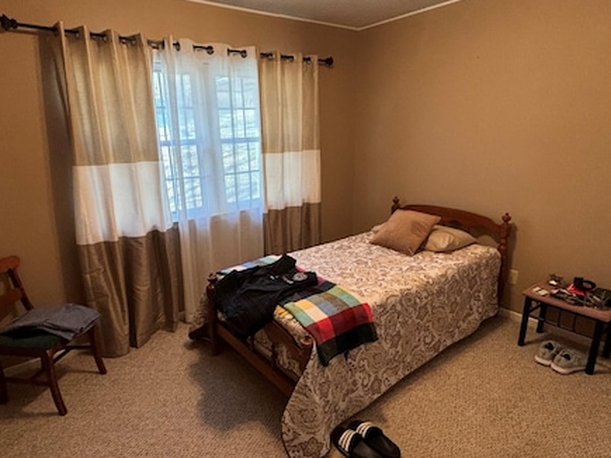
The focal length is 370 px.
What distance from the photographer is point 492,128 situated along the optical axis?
114 inches

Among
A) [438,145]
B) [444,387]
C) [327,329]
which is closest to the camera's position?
[327,329]

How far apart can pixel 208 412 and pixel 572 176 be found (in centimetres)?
276

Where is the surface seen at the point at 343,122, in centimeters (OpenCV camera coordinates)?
(37, -108, 378)

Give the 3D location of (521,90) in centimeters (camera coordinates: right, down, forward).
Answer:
(152, -98, 271)

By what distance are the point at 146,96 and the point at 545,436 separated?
3.07 meters

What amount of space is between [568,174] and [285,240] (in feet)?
7.27

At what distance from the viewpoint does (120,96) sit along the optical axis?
2.33m

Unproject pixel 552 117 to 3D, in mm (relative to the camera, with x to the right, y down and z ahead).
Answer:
(1655, -753, 2590)

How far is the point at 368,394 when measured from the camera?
6.75 ft

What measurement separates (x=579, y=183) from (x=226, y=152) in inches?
98.5

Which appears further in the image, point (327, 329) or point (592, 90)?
point (592, 90)

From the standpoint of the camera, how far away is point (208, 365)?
8.04 feet

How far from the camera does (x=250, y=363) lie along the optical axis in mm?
2231

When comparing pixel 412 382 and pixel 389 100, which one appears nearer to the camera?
pixel 412 382

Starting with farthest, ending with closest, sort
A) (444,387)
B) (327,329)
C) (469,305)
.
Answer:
1. (469,305)
2. (444,387)
3. (327,329)

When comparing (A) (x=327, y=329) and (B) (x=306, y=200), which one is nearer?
(A) (x=327, y=329)

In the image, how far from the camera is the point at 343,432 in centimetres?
186

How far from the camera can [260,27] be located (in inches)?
119

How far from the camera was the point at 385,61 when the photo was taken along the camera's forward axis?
3.49 metres

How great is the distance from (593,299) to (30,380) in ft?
11.0

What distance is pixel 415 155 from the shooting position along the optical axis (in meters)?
3.42

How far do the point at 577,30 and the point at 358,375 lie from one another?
2507 millimetres
